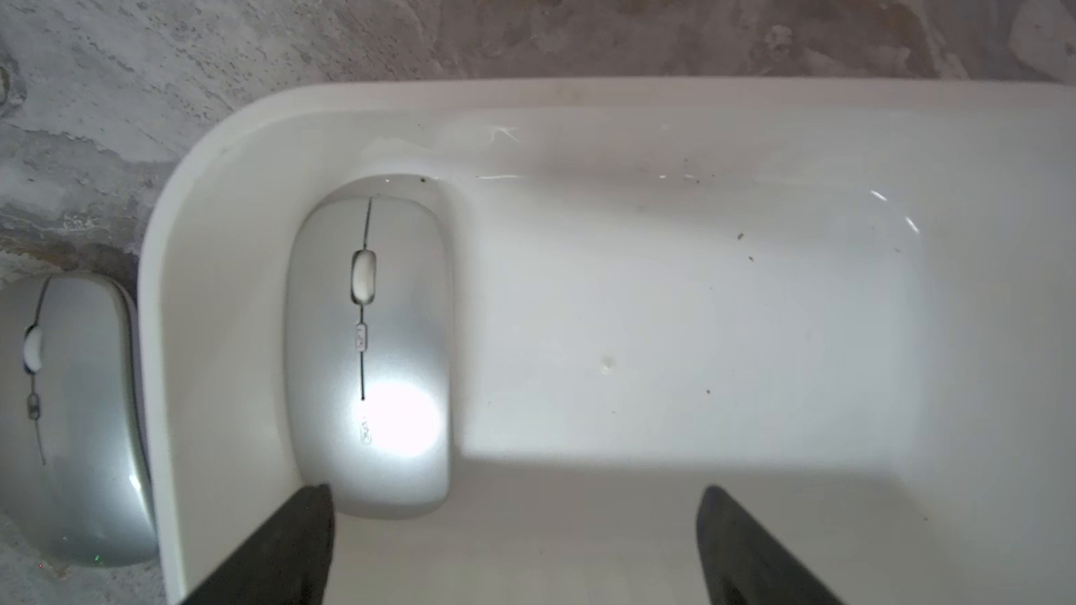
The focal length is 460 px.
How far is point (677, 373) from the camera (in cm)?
16.7
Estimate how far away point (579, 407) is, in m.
0.172
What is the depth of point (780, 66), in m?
0.159
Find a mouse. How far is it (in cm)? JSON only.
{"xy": [366, 335], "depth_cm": 15.0}
